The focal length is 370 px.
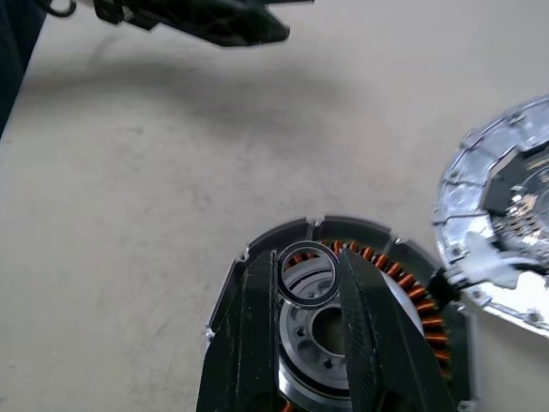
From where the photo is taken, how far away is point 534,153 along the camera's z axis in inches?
5.24

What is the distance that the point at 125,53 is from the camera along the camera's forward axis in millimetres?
274

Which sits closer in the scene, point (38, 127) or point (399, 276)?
point (399, 276)

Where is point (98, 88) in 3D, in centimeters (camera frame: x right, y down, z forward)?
(-11.9, -7.9, 24.7)

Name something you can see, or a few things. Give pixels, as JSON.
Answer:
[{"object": "small thin black ring", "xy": [309, 247]}]

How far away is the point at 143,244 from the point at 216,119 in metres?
0.095

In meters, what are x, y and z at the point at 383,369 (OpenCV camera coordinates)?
(0.018, 0.028, 0.063)

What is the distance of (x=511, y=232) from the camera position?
129 mm

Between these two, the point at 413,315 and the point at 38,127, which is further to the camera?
the point at 38,127

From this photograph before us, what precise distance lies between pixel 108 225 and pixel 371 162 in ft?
0.456

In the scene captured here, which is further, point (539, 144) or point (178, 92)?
point (178, 92)

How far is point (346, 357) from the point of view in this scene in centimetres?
7.7

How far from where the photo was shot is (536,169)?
0.132m

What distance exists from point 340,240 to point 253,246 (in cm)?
3.5

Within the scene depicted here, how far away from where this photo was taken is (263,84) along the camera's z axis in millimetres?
250

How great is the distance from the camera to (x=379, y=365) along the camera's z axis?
6.3 cm

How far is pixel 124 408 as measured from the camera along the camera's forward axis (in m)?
0.123

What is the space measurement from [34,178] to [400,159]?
19.7cm
